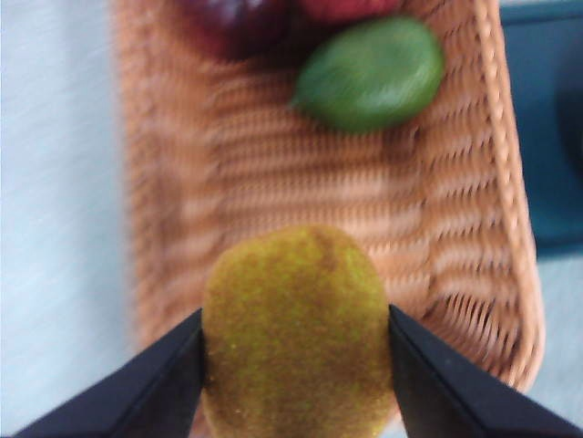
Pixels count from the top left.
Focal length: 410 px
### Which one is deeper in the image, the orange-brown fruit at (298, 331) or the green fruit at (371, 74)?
The more distant is the green fruit.

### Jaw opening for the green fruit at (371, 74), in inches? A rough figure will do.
Close to 2 inches.

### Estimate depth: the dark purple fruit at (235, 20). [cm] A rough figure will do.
Its depth is about 22 centimeters.

